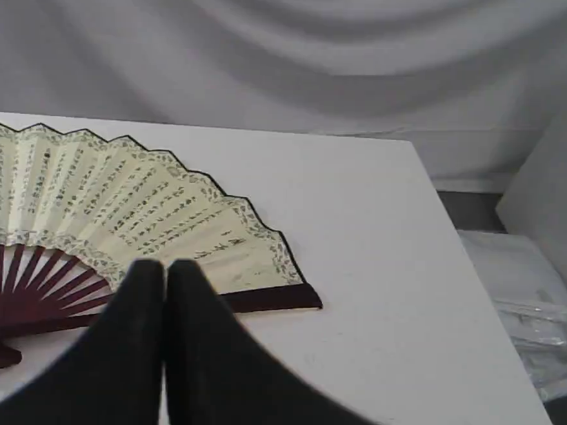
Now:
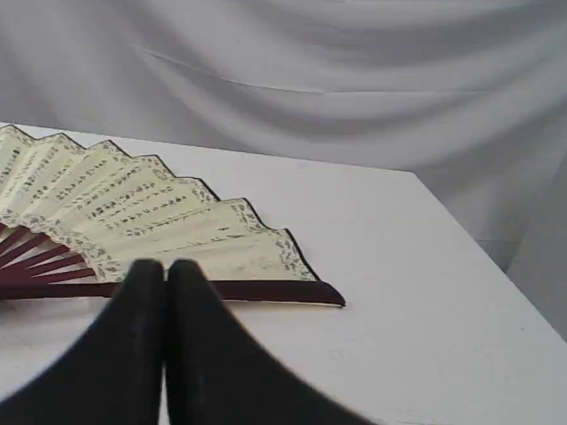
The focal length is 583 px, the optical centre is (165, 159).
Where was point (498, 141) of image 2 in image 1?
[530, 35]
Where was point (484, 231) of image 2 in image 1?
[507, 122]
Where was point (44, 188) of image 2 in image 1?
[73, 199]
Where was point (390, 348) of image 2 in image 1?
[354, 350]
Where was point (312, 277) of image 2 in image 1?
[298, 278]
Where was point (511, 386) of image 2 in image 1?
[448, 382]
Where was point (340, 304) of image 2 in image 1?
[319, 307]
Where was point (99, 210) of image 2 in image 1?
[120, 223]
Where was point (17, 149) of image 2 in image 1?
[47, 152]
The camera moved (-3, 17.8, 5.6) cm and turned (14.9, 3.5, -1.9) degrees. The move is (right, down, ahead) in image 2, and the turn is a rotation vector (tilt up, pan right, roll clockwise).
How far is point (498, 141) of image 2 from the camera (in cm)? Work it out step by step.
In image 1: (530, 35)
Lens distortion: small
With the camera's turn undone = (530, 35) rotated by (-14.9, -3.5, 1.9) degrees = (477, 201)
Parallax in y = 201 − 141 = 60 px
Pixels from centre = 201 − 159 = 42 px
Depth = (focal length × move down − pixels from centre × move ahead) / parallax = (583 × 17.8 − 42 × 5.6) / 60 = (10377.4 − 235.2) / 60 = 10142.2 / 60 = 169.0 cm
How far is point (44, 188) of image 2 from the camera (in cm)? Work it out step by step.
In image 1: (73, 199)
Lens distortion: small
With the camera's turn undone = (73, 199) rotated by (-14.9, -3.5, 1.9) degrees = (26, 355)
Parallax in y = 355 − 188 = 167 px
Pixels from centre = 355 − 159 = 196 px
Depth = (focal length × move down − pixels from centre × move ahead) / parallax = (583 × 17.8 − 196 × 5.6) / 167 = (10377.4 − 1097.6) / 167 = 9279.8 / 167 = 55.6 cm
